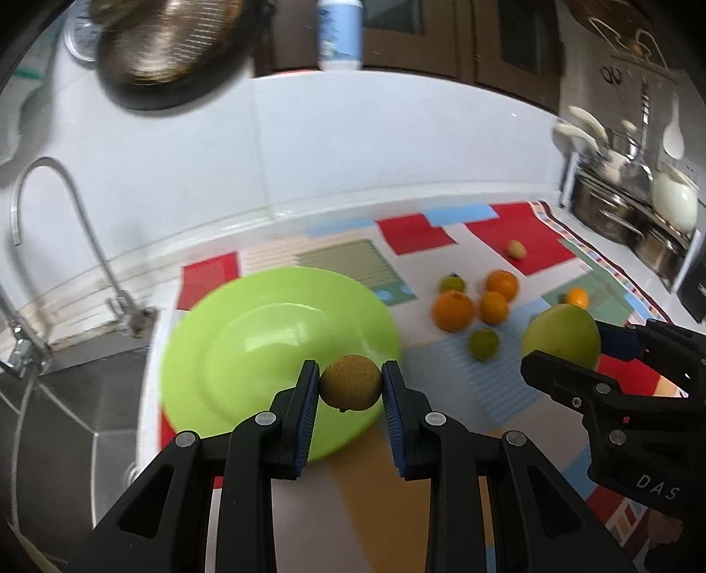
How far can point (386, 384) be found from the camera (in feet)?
0.367

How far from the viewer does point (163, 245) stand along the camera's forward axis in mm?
329

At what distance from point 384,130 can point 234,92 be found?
22.0cm

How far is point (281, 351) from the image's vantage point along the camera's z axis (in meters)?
0.240

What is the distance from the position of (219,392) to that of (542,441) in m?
0.274

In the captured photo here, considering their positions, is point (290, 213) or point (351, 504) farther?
point (290, 213)

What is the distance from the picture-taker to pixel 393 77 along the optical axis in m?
0.288

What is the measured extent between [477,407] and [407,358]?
76mm

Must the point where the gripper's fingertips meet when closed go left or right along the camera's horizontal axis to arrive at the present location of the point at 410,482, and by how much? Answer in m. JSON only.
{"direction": "right", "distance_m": 0.042}

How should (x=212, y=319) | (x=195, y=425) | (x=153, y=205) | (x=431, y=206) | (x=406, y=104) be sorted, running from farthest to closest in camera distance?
(x=431, y=206) > (x=406, y=104) > (x=153, y=205) > (x=212, y=319) > (x=195, y=425)

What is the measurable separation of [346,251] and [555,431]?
0.323 meters

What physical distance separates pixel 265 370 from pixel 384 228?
275 millimetres

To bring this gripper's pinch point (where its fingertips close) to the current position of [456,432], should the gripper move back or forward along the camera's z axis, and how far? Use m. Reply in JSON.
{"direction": "back", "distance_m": 0.058}

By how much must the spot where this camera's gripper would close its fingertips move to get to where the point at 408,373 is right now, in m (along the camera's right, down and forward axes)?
(0.050, 0.028, 0.091)

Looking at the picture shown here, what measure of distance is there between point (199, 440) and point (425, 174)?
18.21 inches

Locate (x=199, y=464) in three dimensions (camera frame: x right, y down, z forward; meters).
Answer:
(-0.045, 0.050, 0.062)

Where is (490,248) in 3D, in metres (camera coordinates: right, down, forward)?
(0.216, -0.079, 0.374)

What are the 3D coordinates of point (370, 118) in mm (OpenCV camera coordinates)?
(29, -258, 324)

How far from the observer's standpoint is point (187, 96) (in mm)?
210

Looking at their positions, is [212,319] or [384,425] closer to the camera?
[384,425]

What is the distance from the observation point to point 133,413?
0.680ft

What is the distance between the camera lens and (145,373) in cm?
22.4

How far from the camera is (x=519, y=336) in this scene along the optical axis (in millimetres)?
242

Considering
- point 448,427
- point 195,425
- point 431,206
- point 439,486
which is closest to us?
point 439,486

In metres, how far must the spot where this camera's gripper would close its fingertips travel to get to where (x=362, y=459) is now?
0.087

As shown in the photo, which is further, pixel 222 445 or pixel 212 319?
pixel 212 319

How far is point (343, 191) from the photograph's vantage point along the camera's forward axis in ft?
1.268
